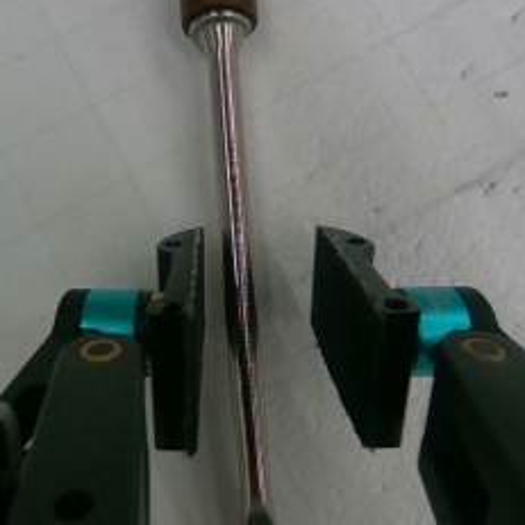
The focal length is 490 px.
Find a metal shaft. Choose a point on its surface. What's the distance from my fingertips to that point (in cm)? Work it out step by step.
Where the fingertips would meet: at (247, 289), depth ≈ 11.2 cm
Metal shaft: at (221, 30), depth ≈ 11.1 cm
Ahead = object depth - fingertip depth = 11.1 - 11.2 = -0.1 cm
Right of the fingertips ≈ -0.6 cm
Down from the fingertips ≈ -5.8 cm
Straight-line distance = √(ahead² + right² + down²) = √((-0.1)² + (-0.6)² + (-5.8)²) = 5.8 cm
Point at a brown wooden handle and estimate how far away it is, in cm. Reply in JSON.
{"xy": [196, 3], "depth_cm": 10.9}
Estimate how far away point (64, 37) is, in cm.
12.0
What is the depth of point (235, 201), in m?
0.109
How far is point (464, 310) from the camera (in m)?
0.075
